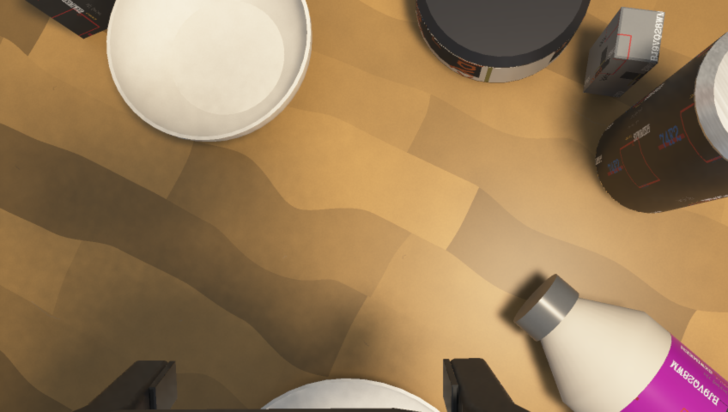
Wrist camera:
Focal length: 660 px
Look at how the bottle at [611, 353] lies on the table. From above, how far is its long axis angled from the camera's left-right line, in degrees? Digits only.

42

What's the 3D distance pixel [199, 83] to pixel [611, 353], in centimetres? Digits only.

24.6

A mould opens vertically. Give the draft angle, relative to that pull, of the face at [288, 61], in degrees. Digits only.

51

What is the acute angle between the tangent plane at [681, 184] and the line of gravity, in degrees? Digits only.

0

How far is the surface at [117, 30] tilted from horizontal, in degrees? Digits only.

84

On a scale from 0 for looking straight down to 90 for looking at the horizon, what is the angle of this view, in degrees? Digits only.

8

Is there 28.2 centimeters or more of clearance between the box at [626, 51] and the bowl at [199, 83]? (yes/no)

no

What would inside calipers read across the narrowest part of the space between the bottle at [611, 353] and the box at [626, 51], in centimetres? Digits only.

9.6

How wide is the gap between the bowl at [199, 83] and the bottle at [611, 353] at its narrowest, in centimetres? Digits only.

15.1

